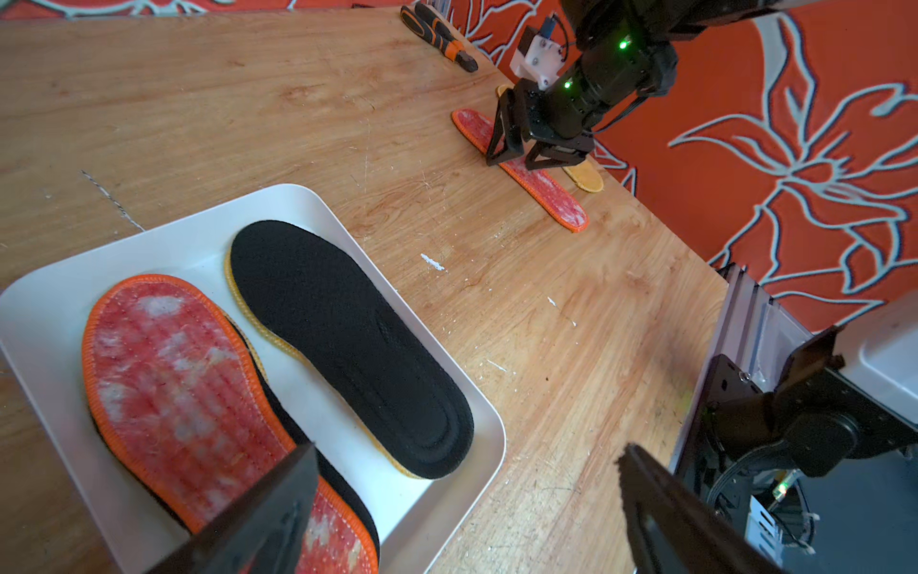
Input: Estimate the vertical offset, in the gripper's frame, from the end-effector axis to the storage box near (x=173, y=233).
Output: Up 13 millimetres
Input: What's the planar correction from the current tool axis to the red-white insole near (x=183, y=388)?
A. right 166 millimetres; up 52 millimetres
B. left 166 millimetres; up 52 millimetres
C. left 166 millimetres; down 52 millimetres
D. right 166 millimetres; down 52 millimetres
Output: C
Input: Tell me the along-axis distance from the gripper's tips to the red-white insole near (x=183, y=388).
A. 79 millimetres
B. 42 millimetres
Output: A
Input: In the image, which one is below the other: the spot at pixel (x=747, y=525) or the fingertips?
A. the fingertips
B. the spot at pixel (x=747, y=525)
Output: B
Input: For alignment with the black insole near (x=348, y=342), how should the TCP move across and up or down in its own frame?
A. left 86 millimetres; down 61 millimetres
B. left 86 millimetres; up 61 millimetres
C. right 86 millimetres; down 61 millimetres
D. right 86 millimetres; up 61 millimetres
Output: A
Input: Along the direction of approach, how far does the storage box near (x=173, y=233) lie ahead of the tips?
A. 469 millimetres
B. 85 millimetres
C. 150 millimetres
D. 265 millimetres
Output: C
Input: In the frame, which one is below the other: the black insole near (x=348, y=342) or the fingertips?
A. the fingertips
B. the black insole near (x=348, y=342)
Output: A
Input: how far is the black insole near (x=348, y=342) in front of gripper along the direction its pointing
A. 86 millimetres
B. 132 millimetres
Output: B
